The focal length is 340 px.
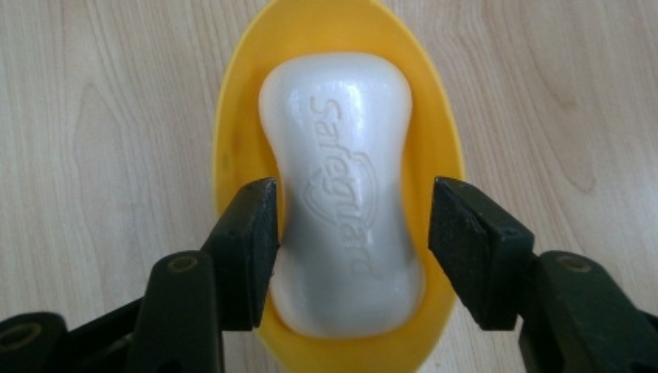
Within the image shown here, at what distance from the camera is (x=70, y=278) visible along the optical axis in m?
0.15

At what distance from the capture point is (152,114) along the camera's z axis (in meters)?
0.16

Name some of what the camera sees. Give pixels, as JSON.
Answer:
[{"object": "yellow oval dish", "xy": [233, 117]}]

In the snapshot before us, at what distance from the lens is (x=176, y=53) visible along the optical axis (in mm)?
162

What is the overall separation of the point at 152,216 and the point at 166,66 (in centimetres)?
7.2

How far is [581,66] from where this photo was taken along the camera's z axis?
0.555ft

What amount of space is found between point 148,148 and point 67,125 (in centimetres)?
4.0

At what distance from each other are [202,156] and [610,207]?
19.8cm

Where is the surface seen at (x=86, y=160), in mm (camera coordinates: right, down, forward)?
(-113, -12, 157)

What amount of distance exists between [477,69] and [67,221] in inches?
8.21

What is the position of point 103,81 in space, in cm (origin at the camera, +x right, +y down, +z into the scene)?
(-10.8, -5.0, 16.0)

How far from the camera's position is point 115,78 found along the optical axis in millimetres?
160

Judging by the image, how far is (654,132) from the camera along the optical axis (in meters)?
0.17

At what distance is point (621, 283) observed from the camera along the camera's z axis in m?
0.16

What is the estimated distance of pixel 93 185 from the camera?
15.6 cm
